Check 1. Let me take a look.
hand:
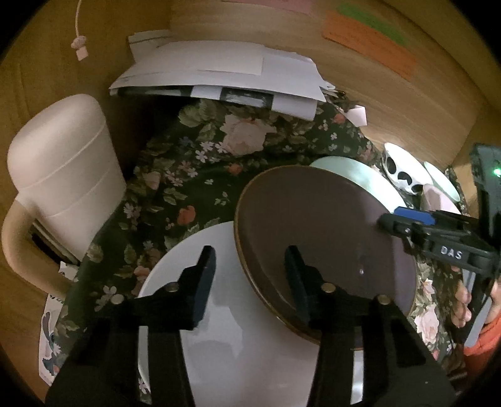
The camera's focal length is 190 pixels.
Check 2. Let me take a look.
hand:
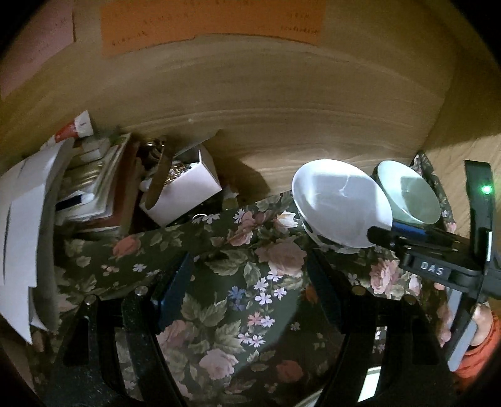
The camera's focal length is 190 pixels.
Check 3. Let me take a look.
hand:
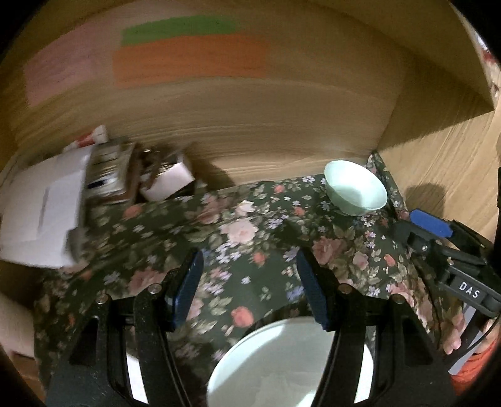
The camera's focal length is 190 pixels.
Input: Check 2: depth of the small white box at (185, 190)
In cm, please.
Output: 15.1
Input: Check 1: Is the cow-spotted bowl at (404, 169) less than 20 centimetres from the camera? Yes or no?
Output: no
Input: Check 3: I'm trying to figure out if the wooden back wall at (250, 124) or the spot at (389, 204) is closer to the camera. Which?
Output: wooden back wall at (250, 124)
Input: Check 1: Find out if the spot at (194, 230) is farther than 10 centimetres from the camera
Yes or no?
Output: yes
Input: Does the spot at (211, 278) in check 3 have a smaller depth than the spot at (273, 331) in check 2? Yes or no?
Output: no
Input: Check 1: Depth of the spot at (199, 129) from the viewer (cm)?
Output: 18.9
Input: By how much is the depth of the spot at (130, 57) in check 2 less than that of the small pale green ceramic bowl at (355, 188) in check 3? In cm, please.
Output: 27.3
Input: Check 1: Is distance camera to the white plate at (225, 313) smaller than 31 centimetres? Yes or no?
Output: yes
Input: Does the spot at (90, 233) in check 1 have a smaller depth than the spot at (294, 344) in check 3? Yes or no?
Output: yes
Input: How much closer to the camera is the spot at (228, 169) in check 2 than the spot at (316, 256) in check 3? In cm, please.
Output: 3.6
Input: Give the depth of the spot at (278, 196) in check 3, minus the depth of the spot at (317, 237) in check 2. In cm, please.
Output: 15.8
